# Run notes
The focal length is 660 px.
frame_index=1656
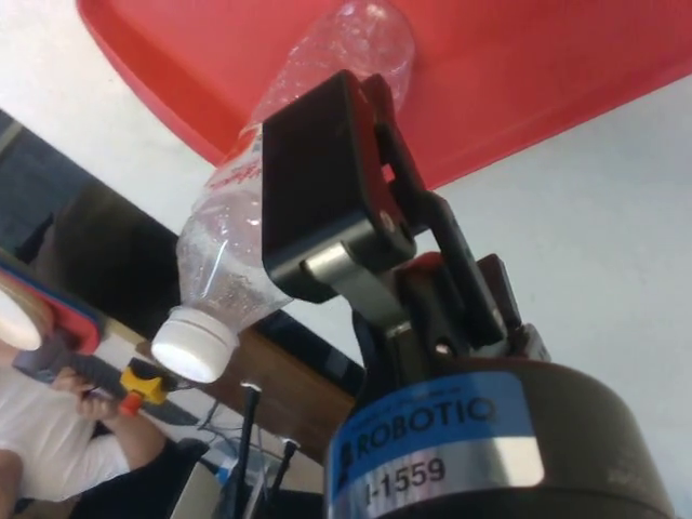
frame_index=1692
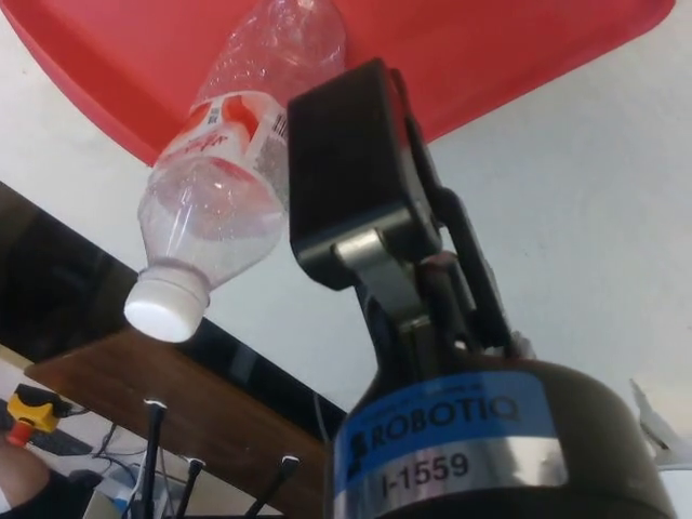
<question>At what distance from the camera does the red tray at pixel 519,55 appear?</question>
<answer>394 millimeters.</answer>
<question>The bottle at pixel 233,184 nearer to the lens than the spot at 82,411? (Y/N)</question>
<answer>Y.</answer>
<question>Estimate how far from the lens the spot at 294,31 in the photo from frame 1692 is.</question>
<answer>404 millimeters.</answer>
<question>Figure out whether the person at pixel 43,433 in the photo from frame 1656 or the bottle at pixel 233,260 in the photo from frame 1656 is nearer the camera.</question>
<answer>The bottle.</answer>
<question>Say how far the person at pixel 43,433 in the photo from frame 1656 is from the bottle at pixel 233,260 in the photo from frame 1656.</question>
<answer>1505 millimeters.</answer>
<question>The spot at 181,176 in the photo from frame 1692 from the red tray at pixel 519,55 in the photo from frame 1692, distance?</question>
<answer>218 millimeters.</answer>
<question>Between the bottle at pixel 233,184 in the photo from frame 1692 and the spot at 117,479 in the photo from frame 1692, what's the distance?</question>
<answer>1542 millimeters.</answer>
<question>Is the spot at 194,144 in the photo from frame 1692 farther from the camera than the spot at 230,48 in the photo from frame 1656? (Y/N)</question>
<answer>N.</answer>
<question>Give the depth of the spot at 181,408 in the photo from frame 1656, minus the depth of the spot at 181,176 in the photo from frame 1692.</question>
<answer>1230 millimeters.</answer>
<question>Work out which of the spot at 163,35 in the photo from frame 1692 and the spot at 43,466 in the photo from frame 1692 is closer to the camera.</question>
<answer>The spot at 163,35 in the photo from frame 1692.</answer>
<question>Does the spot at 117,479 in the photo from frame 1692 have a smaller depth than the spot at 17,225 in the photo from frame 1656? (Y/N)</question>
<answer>Y.</answer>
